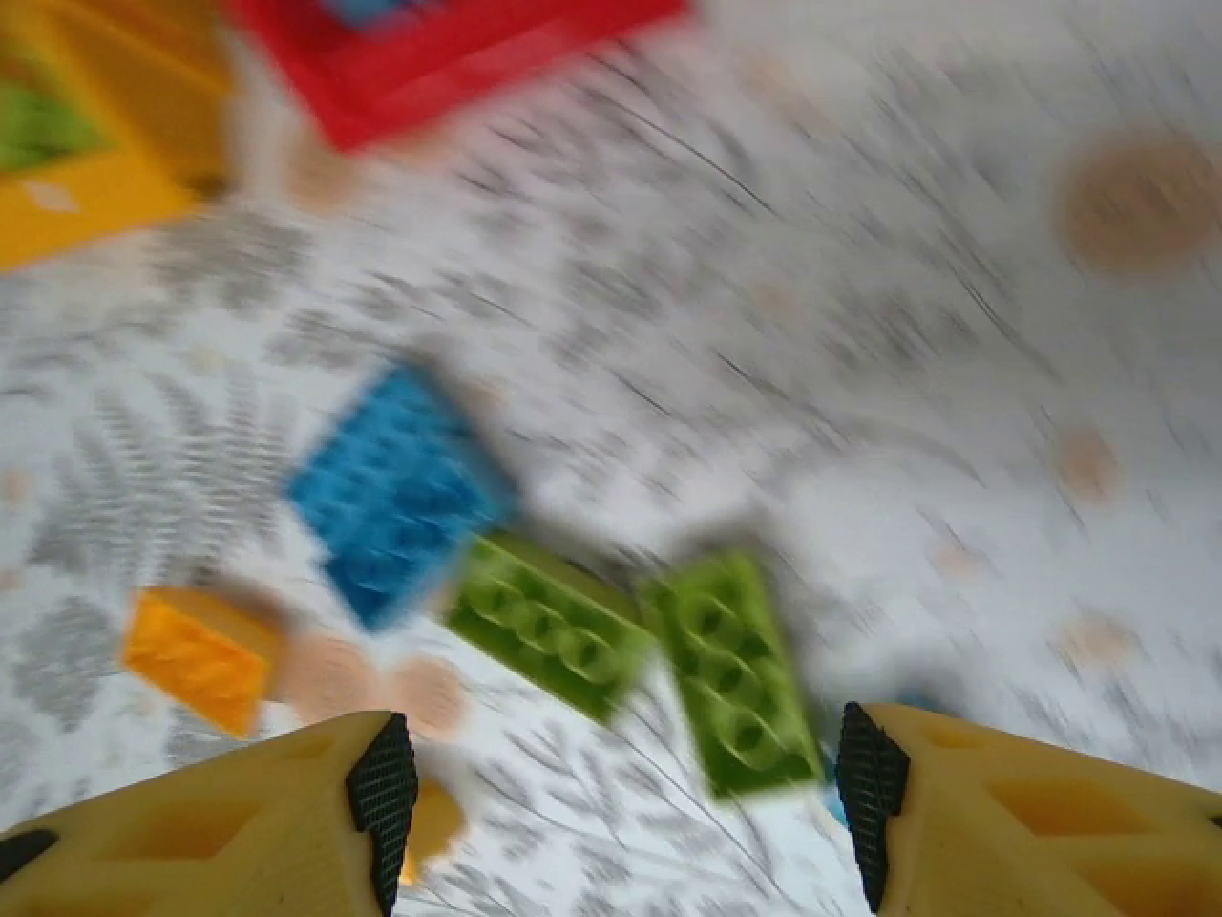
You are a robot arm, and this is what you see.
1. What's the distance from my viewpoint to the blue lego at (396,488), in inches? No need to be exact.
9 in or so.
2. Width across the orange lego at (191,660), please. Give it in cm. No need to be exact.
Close to 4 cm.
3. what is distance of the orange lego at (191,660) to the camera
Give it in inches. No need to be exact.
Approximately 11 in.
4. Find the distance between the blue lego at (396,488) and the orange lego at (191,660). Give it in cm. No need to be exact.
About 11 cm, straight-line.
